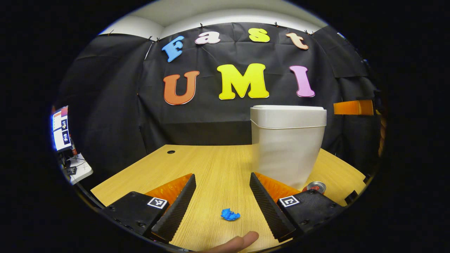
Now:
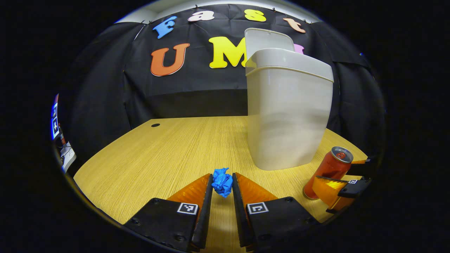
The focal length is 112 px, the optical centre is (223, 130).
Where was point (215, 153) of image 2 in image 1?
[224, 182]
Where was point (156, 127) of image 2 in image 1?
[172, 154]
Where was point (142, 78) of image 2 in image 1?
[156, 105]
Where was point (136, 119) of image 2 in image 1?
[151, 144]
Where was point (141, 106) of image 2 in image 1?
[156, 131]
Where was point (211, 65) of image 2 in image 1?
[220, 96]
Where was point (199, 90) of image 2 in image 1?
[210, 121]
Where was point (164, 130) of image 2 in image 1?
[179, 158]
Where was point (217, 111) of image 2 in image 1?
[227, 140]
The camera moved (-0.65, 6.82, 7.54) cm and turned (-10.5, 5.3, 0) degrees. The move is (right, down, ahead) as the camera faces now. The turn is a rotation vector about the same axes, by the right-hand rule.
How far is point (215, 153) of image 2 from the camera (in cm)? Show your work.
Same point in image 1: (224, 182)
Lens distortion: too large to triangulate
Depth ~ 31.4 cm
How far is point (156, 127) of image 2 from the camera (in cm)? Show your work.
Same point in image 1: (172, 154)
Lens distortion: too large to triangulate
Depth ~ 50.9 cm
